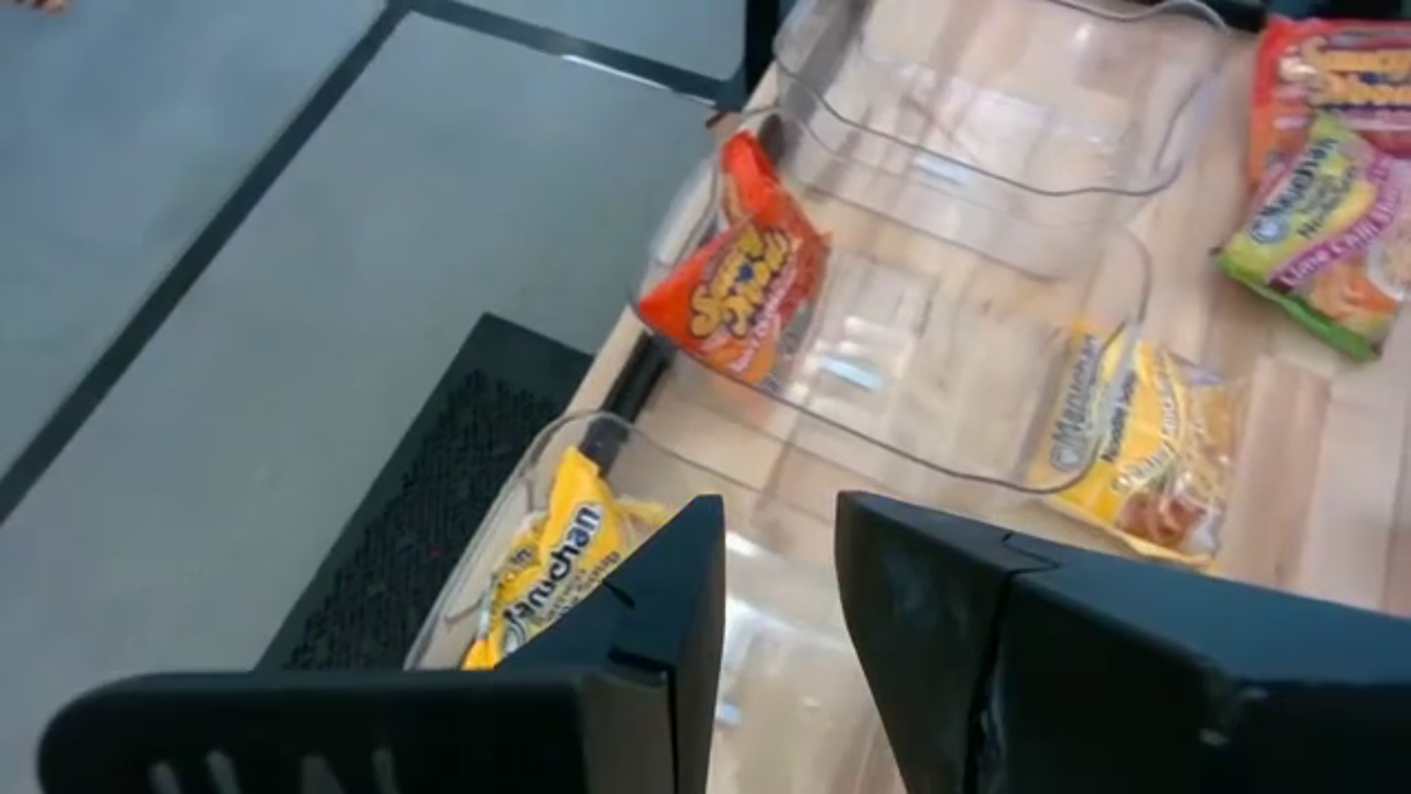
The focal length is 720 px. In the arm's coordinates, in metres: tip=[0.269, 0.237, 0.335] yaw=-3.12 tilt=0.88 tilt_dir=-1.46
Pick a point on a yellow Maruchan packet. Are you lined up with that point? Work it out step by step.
Yellow Maruchan packet: pixel (580, 539)
Where the gripper would land if lowered vertically: (798, 737)
Offset right in the picture ≈ -0.099 m
Offset up in the picture ≈ 0.079 m
Picture right, in the arm's axes = (cos(yaw), sin(yaw)) = (cos(-3.12), sin(-3.12)) = (-1.000, -0.022)
Picture up, in the arm's axes = (-sin(yaw), cos(yaw)) = (0.022, -1.000)
Move = offset right * picture right + offset up * picture up = -0.099 * (-1.000, -0.022) + 0.079 * (0.022, -1.000) = (0.101, -0.077) m
Target = tip + move = (0.269, 0.237) + (0.101, -0.077) = (0.370, 0.160) m
Distance to move = sqrt(0.101^2 + (-0.077)^2) = 0.127 m
Lined up (within 0.02 m)? 0.127 >= 0.02, so no
